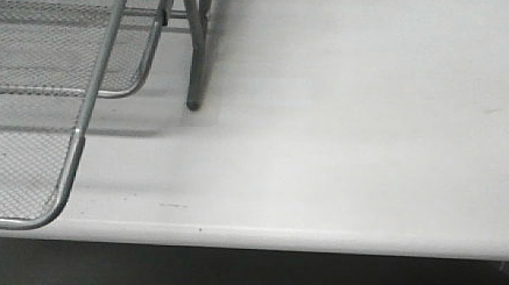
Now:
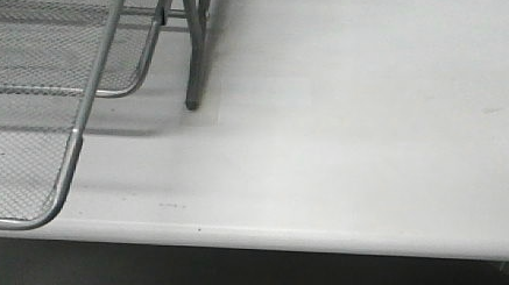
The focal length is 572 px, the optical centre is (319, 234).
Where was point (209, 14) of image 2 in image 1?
[209, 15]
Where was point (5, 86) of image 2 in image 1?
[7, 87]
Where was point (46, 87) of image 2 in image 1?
[48, 88]
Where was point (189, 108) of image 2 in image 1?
[190, 109]
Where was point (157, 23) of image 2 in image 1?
[159, 24]
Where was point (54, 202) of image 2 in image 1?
[56, 202]
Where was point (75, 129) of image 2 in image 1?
[77, 129]
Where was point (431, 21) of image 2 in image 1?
[431, 22]
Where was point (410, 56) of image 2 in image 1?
[410, 57]
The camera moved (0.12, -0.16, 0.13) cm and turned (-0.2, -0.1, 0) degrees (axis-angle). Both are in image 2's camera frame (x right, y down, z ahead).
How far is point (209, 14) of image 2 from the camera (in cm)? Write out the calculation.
Same point in image 1: (209, 15)
Lens distortion: small
Corrected for the turn = (209, 15) rotated by (0.2, 0.1, 0) degrees = (210, 13)
Disparity in x = 210 - 209 = 1 px, too small to triangulate
Estimated depth ≈ 51.9 cm
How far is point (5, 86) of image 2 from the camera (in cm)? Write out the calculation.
Same point in image 1: (7, 87)
Lens distortion: small
Corrected for the turn = (7, 87) rotated by (0.2, 0.1, 0) degrees = (8, 85)
Disparity in x = 8 - 5 = 3 px, too small to triangulate
Estimated depth ≈ 43.1 cm
